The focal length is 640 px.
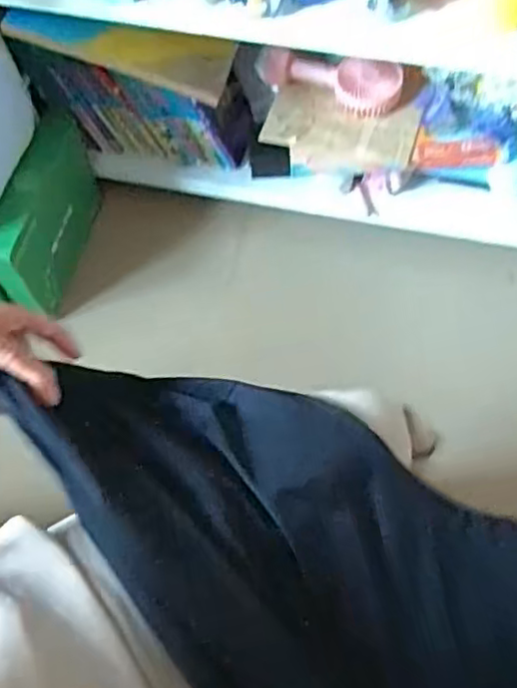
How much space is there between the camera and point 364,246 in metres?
1.069

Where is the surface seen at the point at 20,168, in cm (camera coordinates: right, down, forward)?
(-35.1, -26.0, 96.4)

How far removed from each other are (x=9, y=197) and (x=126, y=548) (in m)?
0.703

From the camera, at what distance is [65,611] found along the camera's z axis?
1.288 feet

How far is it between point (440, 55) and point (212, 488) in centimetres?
62.8

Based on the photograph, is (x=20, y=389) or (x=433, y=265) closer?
(x=20, y=389)

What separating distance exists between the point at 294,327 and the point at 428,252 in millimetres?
255

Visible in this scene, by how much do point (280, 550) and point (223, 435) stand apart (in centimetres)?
9.4

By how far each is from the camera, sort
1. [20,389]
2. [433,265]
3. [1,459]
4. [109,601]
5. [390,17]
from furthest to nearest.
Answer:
[433,265]
[1,459]
[390,17]
[20,389]
[109,601]

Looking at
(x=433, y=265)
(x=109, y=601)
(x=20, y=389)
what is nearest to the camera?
(x=109, y=601)

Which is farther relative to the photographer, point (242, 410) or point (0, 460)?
point (0, 460)

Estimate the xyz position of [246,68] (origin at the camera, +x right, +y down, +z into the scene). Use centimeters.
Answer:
(-1.9, -44.8, 104.9)

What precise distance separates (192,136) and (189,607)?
82.6 cm

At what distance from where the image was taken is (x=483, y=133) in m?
0.963

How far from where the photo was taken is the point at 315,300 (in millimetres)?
1092

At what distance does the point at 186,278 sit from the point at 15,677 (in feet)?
2.686

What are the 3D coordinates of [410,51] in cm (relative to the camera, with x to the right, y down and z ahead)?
(18.8, -36.1, 78.8)

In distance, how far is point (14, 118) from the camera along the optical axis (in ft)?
3.059

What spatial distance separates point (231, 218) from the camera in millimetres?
1110

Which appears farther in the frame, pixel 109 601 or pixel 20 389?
pixel 20 389

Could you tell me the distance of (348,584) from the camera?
1.308 ft

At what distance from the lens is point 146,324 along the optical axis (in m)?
1.129

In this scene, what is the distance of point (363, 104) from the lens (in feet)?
3.225
